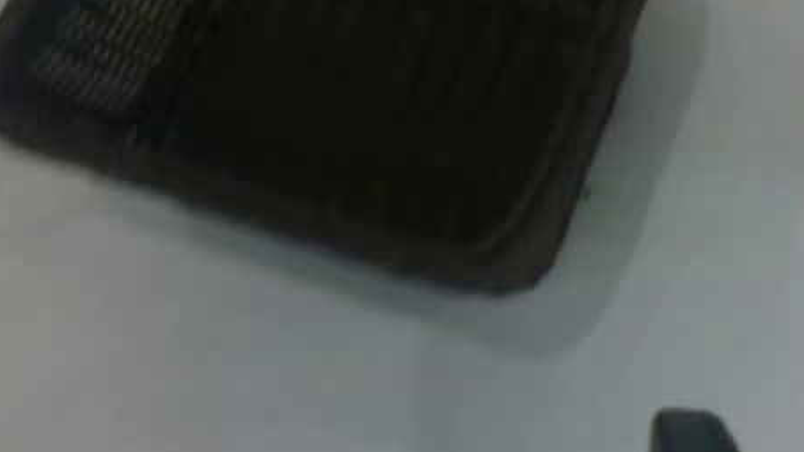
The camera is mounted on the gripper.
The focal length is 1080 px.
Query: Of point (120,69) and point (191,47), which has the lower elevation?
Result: Point (191,47).
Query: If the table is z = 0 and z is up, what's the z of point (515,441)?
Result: 0.000 m.
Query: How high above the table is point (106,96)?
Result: 0.049 m.
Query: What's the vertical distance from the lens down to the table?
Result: 0.446 m.
